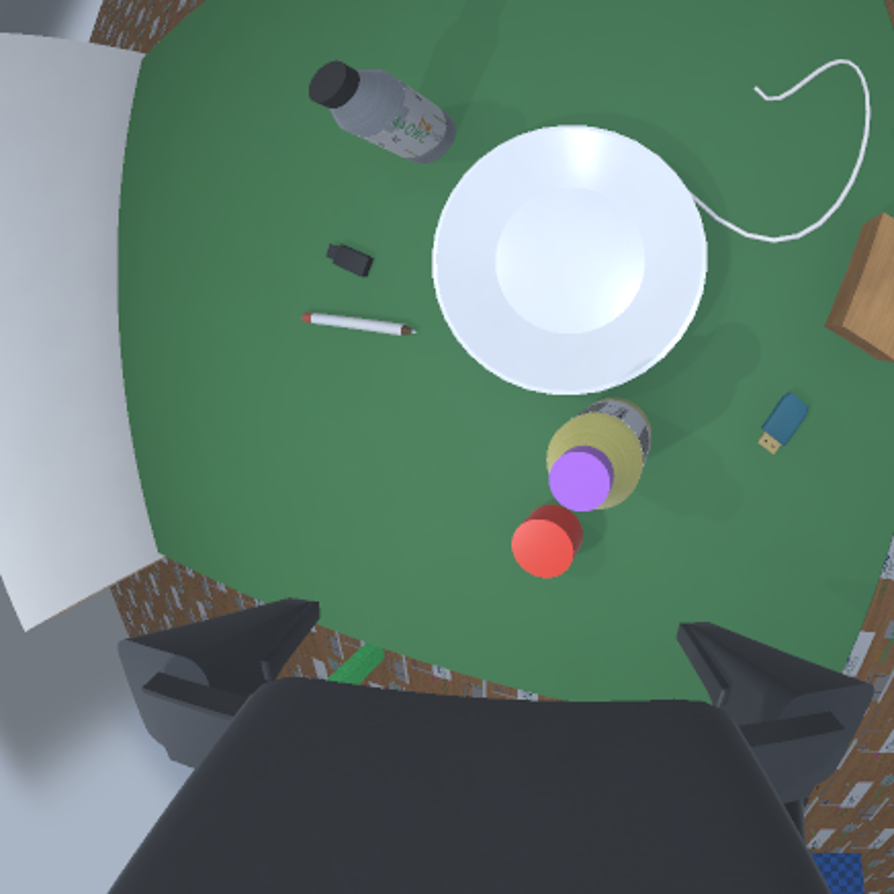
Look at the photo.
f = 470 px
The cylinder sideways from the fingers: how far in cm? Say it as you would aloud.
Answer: Three centimetres to the right.
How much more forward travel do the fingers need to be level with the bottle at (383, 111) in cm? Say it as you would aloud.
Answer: Seventeen centimetres.
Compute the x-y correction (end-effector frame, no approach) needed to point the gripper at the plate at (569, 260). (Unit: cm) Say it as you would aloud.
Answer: Four centimetres to the right, fourteen centimetres up.
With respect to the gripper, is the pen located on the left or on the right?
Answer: Left.
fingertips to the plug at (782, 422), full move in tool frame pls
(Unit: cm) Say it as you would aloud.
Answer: Eighteen centimetres to the right, four centimetres up, eighteen centimetres forward.
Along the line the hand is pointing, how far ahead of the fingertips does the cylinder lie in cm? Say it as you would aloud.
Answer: Twenty-two centimetres.
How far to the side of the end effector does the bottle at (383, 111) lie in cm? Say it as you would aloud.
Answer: Eight centimetres to the left.
